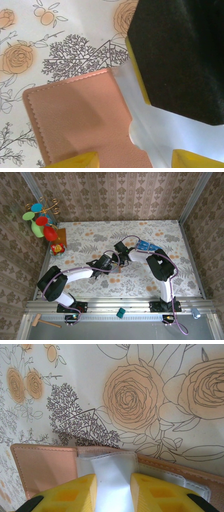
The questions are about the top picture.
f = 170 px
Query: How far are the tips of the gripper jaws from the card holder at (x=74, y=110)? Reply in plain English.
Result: The card holder at (x=74, y=110) is located 47 millimeters from the end effector's fingertips.
